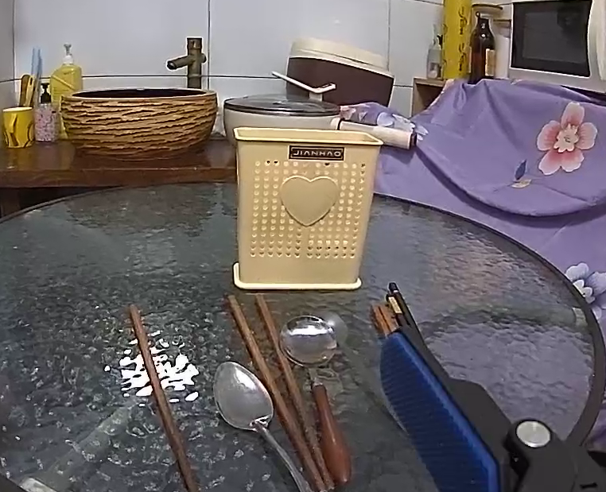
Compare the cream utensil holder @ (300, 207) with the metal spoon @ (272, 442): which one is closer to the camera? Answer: the metal spoon
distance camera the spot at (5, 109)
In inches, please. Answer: 44.8 in
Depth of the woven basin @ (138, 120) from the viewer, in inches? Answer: 38.5 in
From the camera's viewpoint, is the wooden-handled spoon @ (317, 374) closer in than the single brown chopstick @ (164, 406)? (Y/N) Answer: N
